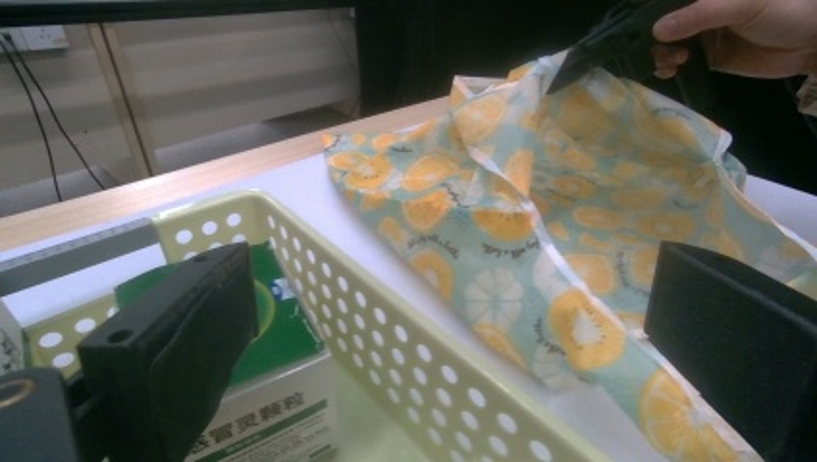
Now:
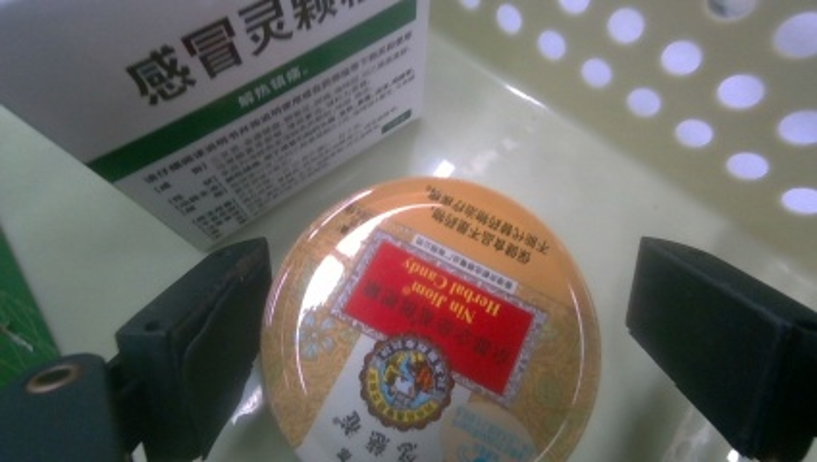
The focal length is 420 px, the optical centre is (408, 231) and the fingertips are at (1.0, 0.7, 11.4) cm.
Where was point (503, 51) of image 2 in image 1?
[393, 409]
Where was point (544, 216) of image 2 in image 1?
out of view
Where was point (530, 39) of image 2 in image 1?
[404, 408]
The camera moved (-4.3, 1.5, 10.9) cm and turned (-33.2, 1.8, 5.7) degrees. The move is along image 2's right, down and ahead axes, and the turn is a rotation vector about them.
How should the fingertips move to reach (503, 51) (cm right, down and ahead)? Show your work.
In image 1: (393, 409)
Lens distortion: small
Corrected for the turn = (393, 409) rotated by (33.2, -1.8, -5.7) degrees = (386, 157)
Disparity in x = 386 - 503 = -117 px
Pixels from centre = 386 - 408 = -22 px
Depth = (focal length * move right - pixels from centre * move ahead) / disparity = (420 * (-4.3) - (-22) * 10.9) / (-117) = (-1806 - (-239.8)) / (-117) = -1566.2 / (-117) = 13.4 cm
Right of the camera = (x - centre x) * depth / focal length = (503 - 408) * 13.4 / 420 = 3.0 cm
Down from the camera = (y - centre y) * depth / focal length = (51 - 231) * 13.4 / 420 = -5.7 cm
From the fingertips = (right, down, depth) - fingertips = (3.0, -5.7, 13.4) - (1.0, 0.7, 11.4) = (2.0, -6.4, 2.0) cm
Would the fingertips close on that exact spot? no
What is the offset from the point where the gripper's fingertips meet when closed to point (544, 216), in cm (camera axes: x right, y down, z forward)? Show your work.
In image 1: out of view, so can't triangulate
Depth by eye: about 12.2 cm
Right of the camera = (x - centre x) * depth / focal length = (544 - 408) * 12.2 / 420 = 4.0 cm
Down from the camera = (y - centre y) * depth / focal length = (216 - 231) * 12.2 / 420 = -0.4 cm
From the fingertips = (right, down, depth) - fingertips = (4.0, -0.4, 12.2) - (1.0, 0.7, 11.4) = (3.0, -1.1, 0.8) cm
Would the fingertips close on that exact spot? maybe
